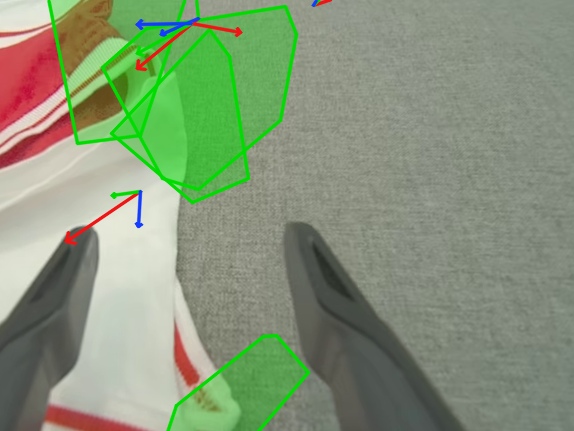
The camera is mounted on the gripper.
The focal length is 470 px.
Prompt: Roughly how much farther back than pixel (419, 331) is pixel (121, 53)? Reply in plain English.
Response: Relative to the camera, pixel (121, 53) is deeper than pixel (419, 331) by 3.4cm.

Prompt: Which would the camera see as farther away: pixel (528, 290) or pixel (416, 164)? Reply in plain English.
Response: Seen from the camera, of pixel (528, 290) and pixel (416, 164) the further one is pixel (416, 164).

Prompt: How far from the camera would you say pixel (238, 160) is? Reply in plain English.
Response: Pixel (238, 160) lies at roughly 17.5cm from the camera.

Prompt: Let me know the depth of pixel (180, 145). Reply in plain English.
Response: The camera is separated from pixel (180, 145) by 16.0cm.

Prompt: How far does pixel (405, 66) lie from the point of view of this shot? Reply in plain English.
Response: Pixel (405, 66) sits 22.8cm from the camera.

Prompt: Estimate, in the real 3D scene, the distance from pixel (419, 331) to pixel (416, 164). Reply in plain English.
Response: Between pixel (419, 331) and pixel (416, 164), the distance is 6.7cm.

